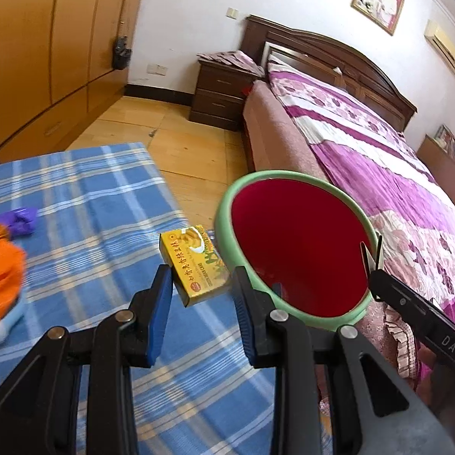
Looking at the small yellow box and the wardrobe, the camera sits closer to the small yellow box.
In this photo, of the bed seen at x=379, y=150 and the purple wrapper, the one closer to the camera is the purple wrapper.
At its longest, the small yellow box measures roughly 1.6 inches.
